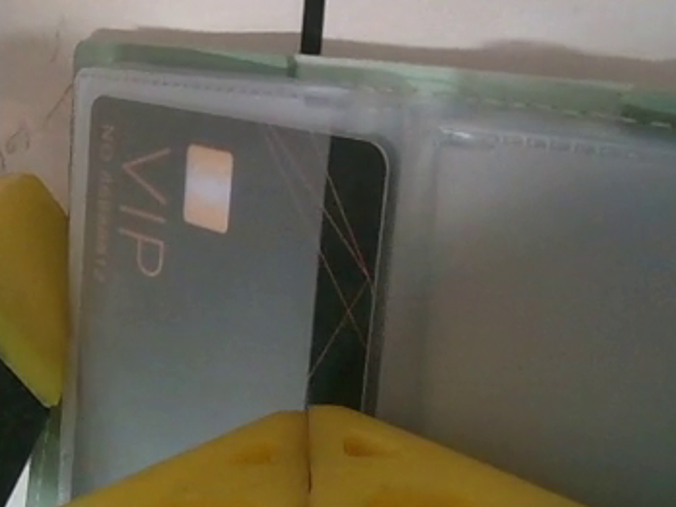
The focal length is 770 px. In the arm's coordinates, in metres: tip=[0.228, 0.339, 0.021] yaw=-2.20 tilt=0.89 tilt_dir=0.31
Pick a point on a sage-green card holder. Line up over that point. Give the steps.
Sage-green card holder: pixel (643, 338)
Spot straight below the gripper: (359, 434)
Offset right in the image: about 0.036 m
Offset up in the image: about 0.016 m
Image right, in the arm's axes = (cos(yaw), sin(yaw)) = (cos(-2.20), sin(-2.20)) = (-0.589, -0.808)
Image up, in the arm's axes = (-sin(yaw), cos(yaw)) = (0.808, -0.589)
Move = offset right * image right + offset up * image up = 0.036 * (-0.589, -0.808) + 0.016 * (0.808, -0.589) = (-0.008, -0.039) m
New position = tip + move = (0.228, 0.339) + (-0.008, -0.039) = (0.220, 0.300) m
Length of the move = sqrt((-0.008)^2 + (-0.039)^2) = 0.040 m
Lined up before the move (within 0.02 m)? 0.040 >= 0.02, so no
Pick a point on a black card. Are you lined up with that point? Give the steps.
Black card: pixel (226, 280)
Spot straight below the gripper: (359, 434)
Offset right in the image: about -0.023 m
Offset up in the image: about 0.018 m
Image right, in the arm's axes = (cos(yaw), sin(yaw)) = (cos(-2.20), sin(-2.20)) = (-0.589, -0.808)
Image up, in the arm's axes = (-sin(yaw), cos(yaw)) = (0.808, -0.589)
Move = offset right * image right + offset up * image up = -0.023 * (-0.589, -0.808) + 0.018 * (0.808, -0.589) = (0.028, 0.008) m
New position = tip + move = (0.228, 0.339) + (0.028, 0.008) = (0.256, 0.347) m
Length of the move = sqrt(0.028^2 + 0.008^2) = 0.029 m
Lined up (within 0.02 m)? 0.029 >= 0.02, so no
